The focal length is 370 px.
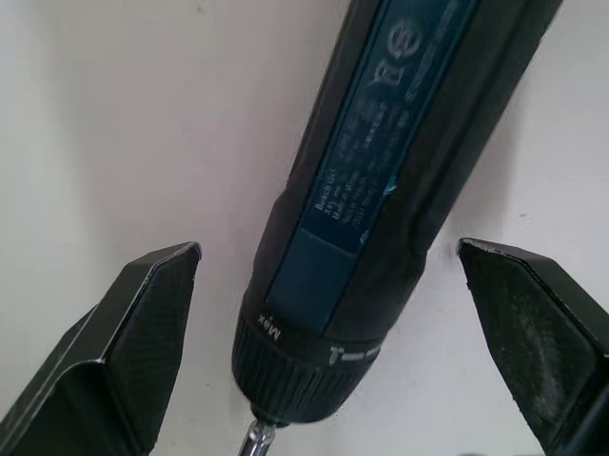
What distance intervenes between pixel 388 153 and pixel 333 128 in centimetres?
1.2

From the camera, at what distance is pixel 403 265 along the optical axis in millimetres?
83

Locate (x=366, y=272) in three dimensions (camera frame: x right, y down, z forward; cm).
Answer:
(1.4, 1.0, 8.1)

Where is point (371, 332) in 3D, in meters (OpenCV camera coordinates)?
(0.016, 0.026, 0.090)

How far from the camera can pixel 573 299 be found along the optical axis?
0.065 meters

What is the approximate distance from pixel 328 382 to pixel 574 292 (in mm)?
58

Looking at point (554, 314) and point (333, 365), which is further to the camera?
point (333, 365)

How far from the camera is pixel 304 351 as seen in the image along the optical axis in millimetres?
90

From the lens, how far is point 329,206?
0.079 meters

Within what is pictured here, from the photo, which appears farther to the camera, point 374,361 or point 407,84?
point 374,361

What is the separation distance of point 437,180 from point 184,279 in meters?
0.065

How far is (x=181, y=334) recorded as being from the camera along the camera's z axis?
9.3 cm

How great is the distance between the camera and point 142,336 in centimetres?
6.7

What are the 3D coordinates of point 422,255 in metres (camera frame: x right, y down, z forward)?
(0.027, 0.007, 0.085)

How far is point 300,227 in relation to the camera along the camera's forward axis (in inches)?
3.28

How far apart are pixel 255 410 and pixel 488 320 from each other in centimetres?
6.8

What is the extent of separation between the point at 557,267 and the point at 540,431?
0.103 feet

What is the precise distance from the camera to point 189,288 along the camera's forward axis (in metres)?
0.100

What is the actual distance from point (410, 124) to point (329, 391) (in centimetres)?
6.9

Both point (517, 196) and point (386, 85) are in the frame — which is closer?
point (386, 85)

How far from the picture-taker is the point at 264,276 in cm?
9.3
